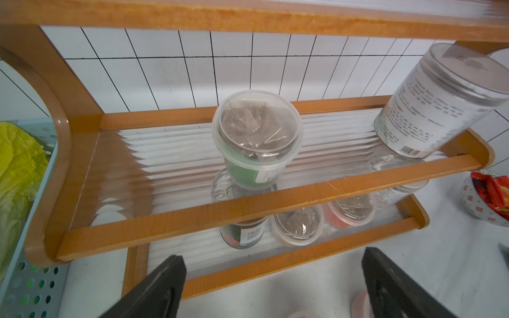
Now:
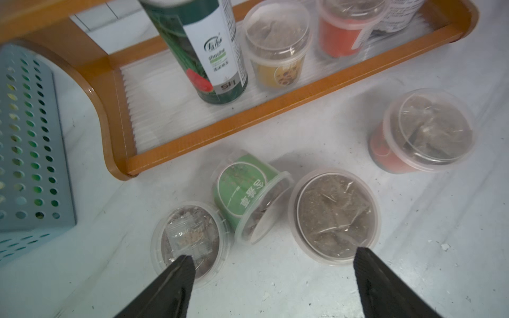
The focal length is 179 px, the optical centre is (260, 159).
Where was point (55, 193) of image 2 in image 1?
[48, 302]
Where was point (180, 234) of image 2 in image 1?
out of view
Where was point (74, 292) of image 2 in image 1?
out of view
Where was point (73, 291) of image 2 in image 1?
out of view
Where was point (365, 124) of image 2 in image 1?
[345, 286]
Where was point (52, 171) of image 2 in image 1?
[56, 273]
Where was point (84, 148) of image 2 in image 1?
hidden
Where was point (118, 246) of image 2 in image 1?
out of view
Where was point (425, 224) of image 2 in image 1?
out of view
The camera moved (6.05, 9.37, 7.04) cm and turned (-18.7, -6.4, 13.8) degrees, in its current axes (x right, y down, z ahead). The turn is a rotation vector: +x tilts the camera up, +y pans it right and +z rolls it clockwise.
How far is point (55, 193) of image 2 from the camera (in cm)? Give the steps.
Match in image 1: (48, 302)
Lens distortion: small, but non-square pixels can throw off triangulation
Estimated depth ≈ 21.8 cm
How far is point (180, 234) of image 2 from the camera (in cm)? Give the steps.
Match in image 1: out of view, so can't triangulate
Estimated depth ≈ 15.9 cm
